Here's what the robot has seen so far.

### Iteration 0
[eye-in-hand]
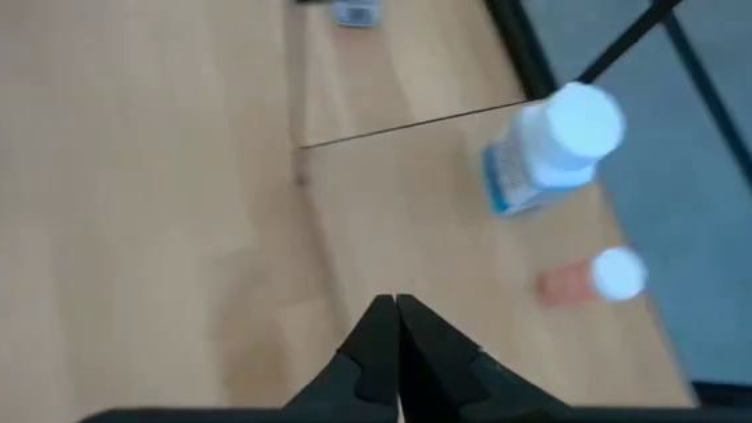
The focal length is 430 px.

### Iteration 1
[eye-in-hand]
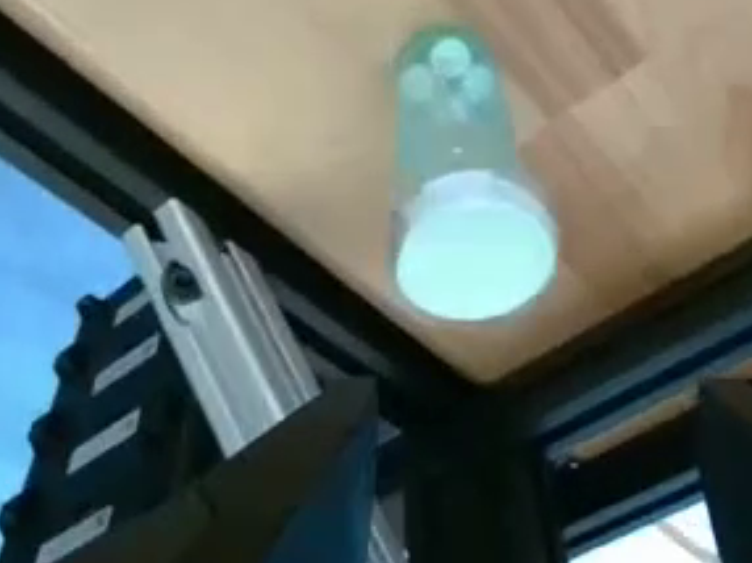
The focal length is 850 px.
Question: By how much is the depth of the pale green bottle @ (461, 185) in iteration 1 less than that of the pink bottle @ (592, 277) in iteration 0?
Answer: 9.1 centimetres

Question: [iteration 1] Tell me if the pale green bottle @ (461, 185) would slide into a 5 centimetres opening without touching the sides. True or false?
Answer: true

